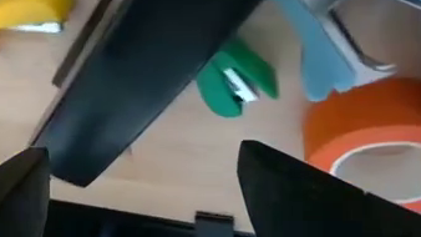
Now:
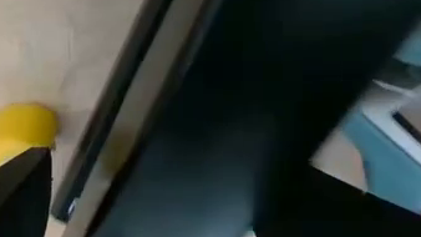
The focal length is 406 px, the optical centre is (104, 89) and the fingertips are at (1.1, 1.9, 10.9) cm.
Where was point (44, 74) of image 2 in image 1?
out of view
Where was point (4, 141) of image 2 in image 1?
[29, 2]
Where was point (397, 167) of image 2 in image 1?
[324, 55]
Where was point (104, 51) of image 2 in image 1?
out of view
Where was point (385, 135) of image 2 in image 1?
[321, 27]
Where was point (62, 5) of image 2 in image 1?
out of view
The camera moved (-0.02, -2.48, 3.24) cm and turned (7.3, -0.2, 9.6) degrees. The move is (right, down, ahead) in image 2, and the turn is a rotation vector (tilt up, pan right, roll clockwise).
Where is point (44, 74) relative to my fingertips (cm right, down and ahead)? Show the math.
Same point in image 1: out of view, so can't triangulate
Depth by eye ≈ 12.7 cm
Right of the camera = (x - centre x) × depth / focal length = (44 - 104) × 12.7 / 406 = -1.9 cm
Down from the camera = (y - centre y) × depth / focal length = (74 - 89) × 12.7 / 406 = -0.5 cm
From the fingertips = (right, down, depth) - fingertips = (-1.9, -0.5, 12.7) - (1.1, 1.9, 10.9) = (-3.0, -2.4, 1.8) cm
Would closing now pinch that exact spot? no
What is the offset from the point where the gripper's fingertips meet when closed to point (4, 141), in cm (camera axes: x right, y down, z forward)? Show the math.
Same point in image 1: (29, 2)
Lens distortion: small
Without the rotation = (29, 2) rotated by (-7.3, 0.2, -9.6) degrees = (23, 68)
Shift in y = 68 - 141 = -73 px
Pixels from centre = 68 - 89 = -21 px
Depth = (focal length × move down - pixels from centre × move ahead) / shift = (406 × (-2.48) - (-21) × 3.24) / (-73) = (-1006.88 - (-68.04)) / (-73) = -938.84 / (-73) = 12.9 cm
Right of the camera = (x - centre x) × depth / focal length = (4 - 104) × 12.9 / 406 = -3.2 cm
Down from the camera = (y - centre y) × depth / focal length = (141 - 89) × 12.9 / 406 = 1.7 cm
From the fingertips = (right, down, depth) - fingertips = (-3.2, 1.7, 12.9) - (1.1, 1.9, 10.9) = (-4.3, -0.2, 2.0) cm
Would closing now pinch that exact spot? no
